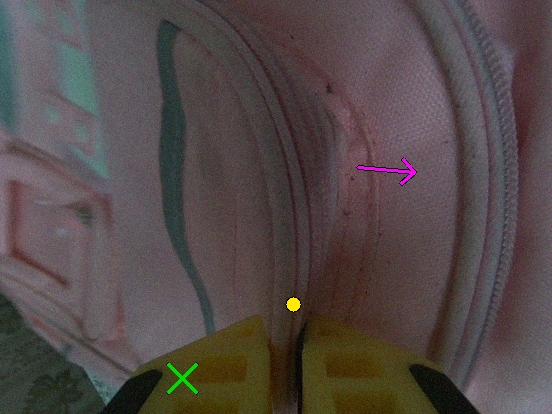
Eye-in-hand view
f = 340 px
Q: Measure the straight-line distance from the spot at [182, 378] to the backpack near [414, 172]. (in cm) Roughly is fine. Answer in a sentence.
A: In the real scene, the spot at [182, 378] and the backpack near [414, 172] are separated by 7 cm, point to point.
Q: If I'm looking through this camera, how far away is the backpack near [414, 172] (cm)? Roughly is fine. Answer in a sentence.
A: The camera is separated from the backpack near [414, 172] by 9 cm.
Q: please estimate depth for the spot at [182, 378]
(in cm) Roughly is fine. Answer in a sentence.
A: The spot at [182, 378] sits 6 cm from the camera.
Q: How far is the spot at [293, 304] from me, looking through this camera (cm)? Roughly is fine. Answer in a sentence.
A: The range from the camera to the spot at [293, 304] is 8 cm.
